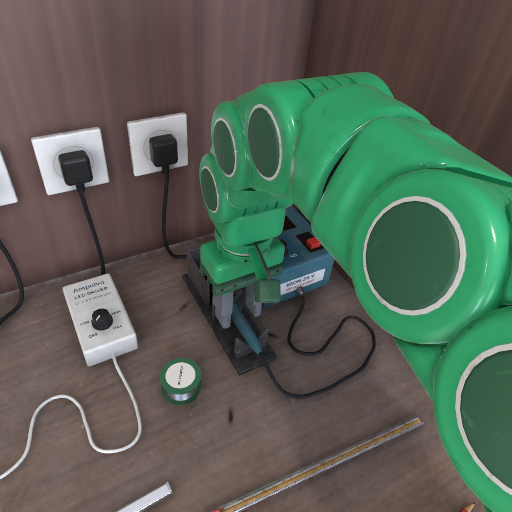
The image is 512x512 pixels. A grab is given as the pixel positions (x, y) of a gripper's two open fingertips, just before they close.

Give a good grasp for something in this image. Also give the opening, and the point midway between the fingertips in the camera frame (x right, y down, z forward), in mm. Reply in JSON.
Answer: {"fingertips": [[153, 387], [209, 381]], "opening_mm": 72, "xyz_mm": [-97, 167, 588]}

